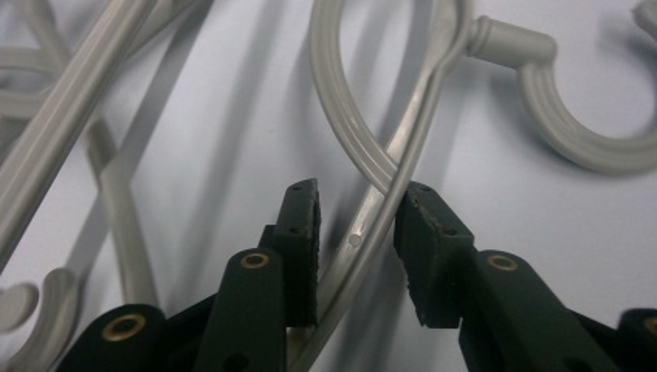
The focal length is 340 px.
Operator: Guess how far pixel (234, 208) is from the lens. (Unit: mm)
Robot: Close to 130 millimeters.
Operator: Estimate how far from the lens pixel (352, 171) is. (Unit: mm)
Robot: I'd estimate 129 millimeters.
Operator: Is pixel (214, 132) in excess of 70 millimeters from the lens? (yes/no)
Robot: yes
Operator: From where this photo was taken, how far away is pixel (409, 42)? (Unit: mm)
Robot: It's about 141 millimeters away.
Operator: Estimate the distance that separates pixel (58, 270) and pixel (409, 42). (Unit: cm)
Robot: Just about 16.8 centimeters.
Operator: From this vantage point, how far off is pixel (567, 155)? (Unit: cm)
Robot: 11.9 centimeters from the camera.
